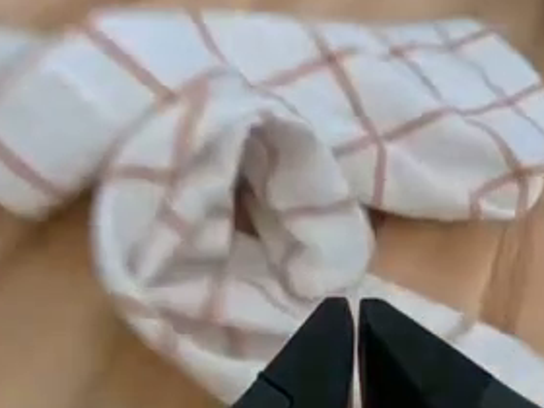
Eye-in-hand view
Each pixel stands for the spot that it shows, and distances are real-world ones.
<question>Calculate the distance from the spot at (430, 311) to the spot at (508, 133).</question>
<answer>0.139 m</answer>
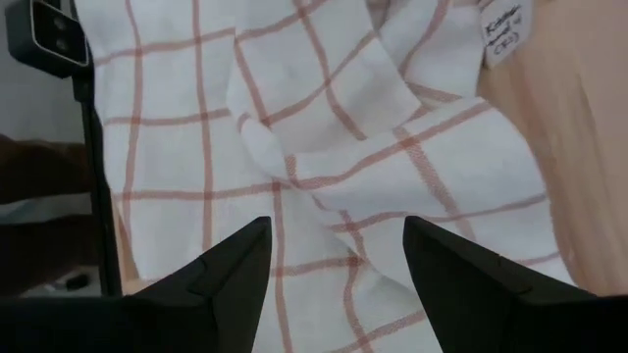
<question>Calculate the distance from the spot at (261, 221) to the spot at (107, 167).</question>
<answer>0.231 m</answer>
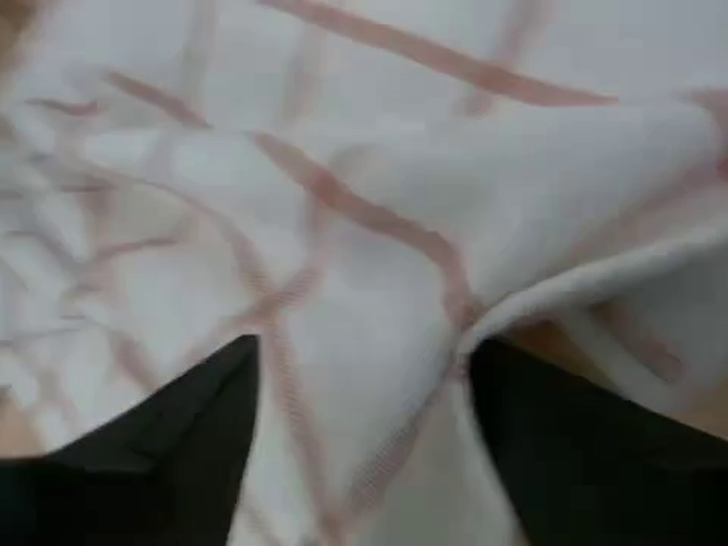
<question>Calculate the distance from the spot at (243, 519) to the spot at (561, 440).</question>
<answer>0.121 m</answer>
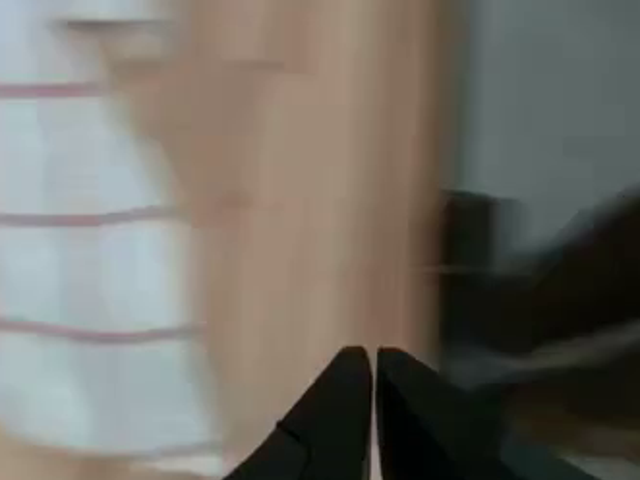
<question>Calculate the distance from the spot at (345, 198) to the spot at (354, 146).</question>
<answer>0.033 m</answer>
